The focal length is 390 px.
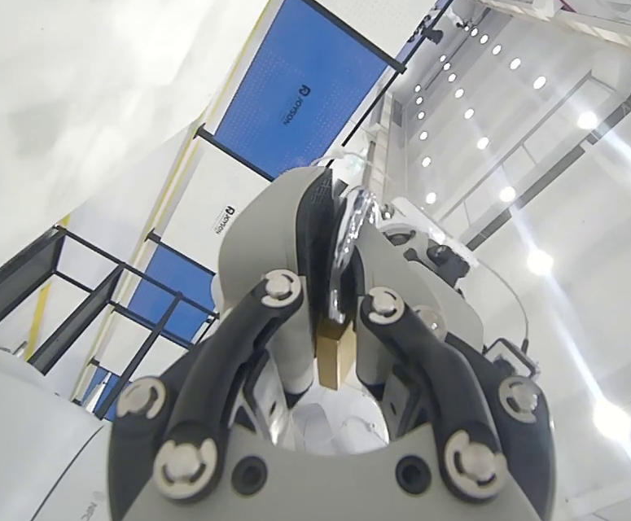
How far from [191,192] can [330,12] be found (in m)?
2.354

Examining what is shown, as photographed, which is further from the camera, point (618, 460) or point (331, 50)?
point (618, 460)

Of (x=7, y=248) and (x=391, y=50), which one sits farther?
(x=391, y=50)

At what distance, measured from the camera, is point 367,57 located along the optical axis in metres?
2.759

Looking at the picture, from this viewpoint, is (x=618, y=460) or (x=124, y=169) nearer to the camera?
(x=124, y=169)

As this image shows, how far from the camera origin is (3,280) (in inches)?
77.71

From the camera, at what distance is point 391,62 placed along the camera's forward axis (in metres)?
2.742

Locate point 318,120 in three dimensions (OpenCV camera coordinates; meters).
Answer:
(0.025, -1.186, 3.190)

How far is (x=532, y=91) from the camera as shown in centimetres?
958.8

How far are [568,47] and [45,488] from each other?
12570 mm

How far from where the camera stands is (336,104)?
3057mm

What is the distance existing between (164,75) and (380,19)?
9.020 feet

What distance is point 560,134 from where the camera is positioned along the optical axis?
8.879 meters

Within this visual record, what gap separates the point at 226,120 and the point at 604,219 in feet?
26.924

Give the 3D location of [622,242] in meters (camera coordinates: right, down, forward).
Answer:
(6.195, -0.317, 7.323)

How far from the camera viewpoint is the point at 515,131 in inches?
381.67

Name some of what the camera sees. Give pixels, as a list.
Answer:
- silver shackle (349, 233)

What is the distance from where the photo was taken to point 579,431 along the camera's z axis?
7154 mm
